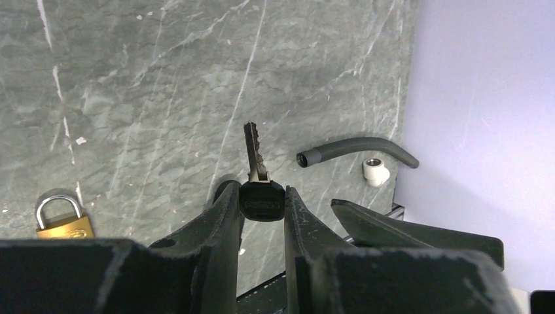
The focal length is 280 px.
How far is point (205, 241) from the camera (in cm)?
7.8
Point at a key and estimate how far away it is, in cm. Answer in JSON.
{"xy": [260, 192], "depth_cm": 14.4}
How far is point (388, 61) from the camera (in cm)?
52.8
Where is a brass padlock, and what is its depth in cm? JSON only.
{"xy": [72, 227], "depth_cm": 24.7}
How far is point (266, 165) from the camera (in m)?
0.391
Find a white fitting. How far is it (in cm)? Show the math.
Pixel: (376, 173)
Endpoints: (368, 159), (382, 183)
Apparent size = √((382 - 368)² + (183 - 159)²) = 28 px
Real size ≈ 5.5 cm
Distance = focal length · real size / apparent size = 280 · 5.5 / 28 = 55.0 cm
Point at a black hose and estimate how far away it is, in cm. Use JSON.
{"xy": [338, 148], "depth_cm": 45.4}
